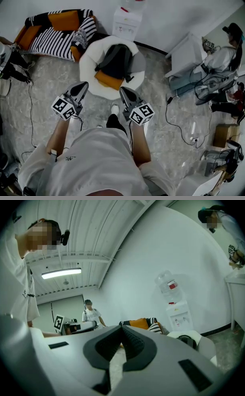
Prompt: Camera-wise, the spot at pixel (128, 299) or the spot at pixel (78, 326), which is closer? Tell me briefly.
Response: The spot at pixel (78, 326) is nearer the lens.

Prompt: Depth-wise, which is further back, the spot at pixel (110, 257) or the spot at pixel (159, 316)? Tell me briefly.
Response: The spot at pixel (110, 257) sits farther back.

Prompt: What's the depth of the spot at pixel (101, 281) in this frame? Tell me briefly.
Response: 2.95 m from the camera.

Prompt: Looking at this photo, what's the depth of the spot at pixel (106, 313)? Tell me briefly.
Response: 3.16 m.

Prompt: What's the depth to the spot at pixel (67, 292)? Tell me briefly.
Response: I'd say 2.41 m.

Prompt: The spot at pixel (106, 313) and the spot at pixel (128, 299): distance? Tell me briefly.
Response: The distance is about 1.90 m.

